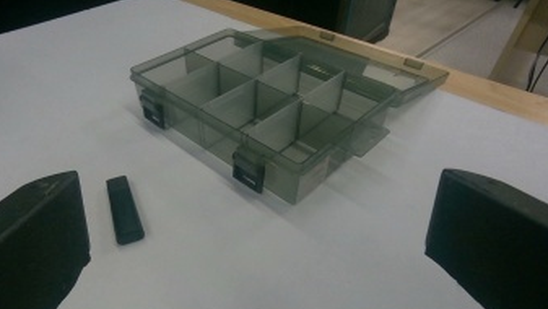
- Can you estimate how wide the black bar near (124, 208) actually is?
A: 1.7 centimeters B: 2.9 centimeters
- A
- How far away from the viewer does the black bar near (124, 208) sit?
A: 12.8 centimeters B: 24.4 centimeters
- B
